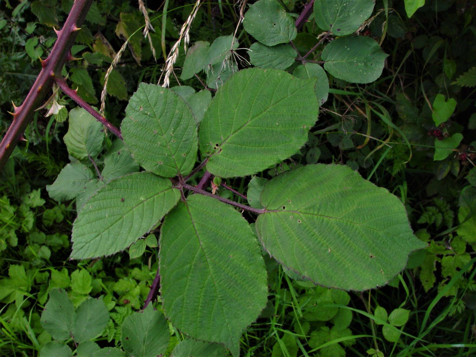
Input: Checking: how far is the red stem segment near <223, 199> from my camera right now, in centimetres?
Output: The camera is separated from the red stem segment near <223, 199> by 23.5 centimetres.
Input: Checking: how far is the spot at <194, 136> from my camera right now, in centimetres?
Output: The camera is separated from the spot at <194, 136> by 23.6 centimetres.
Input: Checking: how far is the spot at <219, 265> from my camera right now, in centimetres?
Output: The camera is separated from the spot at <219, 265> by 21.8 centimetres.
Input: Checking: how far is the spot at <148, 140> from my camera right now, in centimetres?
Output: The camera is separated from the spot at <148, 140> by 23.5 centimetres.
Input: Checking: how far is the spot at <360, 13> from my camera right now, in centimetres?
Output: The camera is separated from the spot at <360, 13> by 26.7 centimetres.
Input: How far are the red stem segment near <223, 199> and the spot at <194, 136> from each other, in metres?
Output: In the real scene, the red stem segment near <223, 199> and the spot at <194, 136> are separated by 0.034 metres, point to point.
